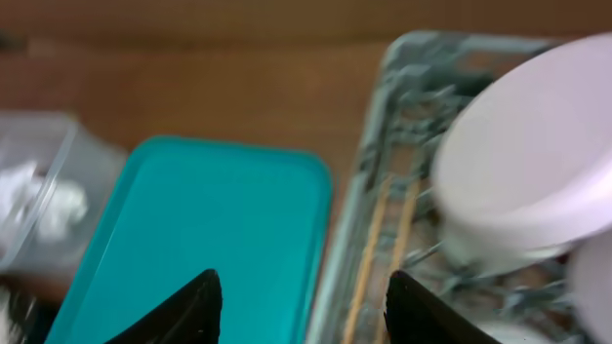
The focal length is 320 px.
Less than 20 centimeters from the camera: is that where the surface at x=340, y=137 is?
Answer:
Nope
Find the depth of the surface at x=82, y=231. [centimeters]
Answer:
That's 42.4 centimeters.
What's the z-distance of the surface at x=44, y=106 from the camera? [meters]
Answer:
The surface at x=44, y=106 sits about 0.568 meters away.
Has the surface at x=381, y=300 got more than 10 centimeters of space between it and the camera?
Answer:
Yep
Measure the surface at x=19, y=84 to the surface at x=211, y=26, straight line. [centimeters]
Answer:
~43.3 centimeters
